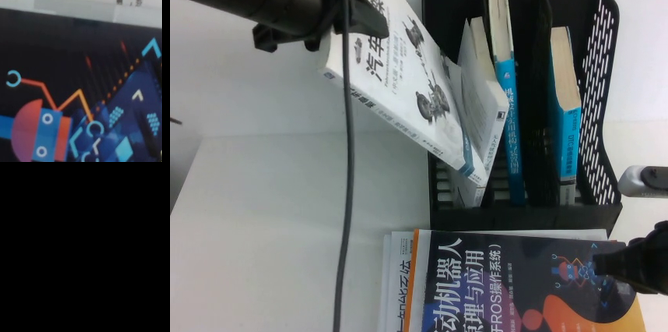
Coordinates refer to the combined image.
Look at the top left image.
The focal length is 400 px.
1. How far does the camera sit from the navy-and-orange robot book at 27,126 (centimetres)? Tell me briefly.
The distance from the camera to the navy-and-orange robot book at 27,126 is 15.4 centimetres.
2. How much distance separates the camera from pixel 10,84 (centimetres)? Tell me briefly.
The estimated depth of pixel 10,84 from the camera is 15.6 centimetres.
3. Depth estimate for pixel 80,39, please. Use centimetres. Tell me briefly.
The camera is separated from pixel 80,39 by 15.6 centimetres.
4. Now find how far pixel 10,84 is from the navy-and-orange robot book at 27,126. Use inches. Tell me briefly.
The straight-line distance between the navy-and-orange robot book at 27,126 and pixel 10,84 is 0.7 inches.
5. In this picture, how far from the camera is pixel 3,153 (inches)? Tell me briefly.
Measured from the camera, pixel 3,153 is 6.0 inches away.
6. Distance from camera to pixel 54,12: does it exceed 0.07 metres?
yes
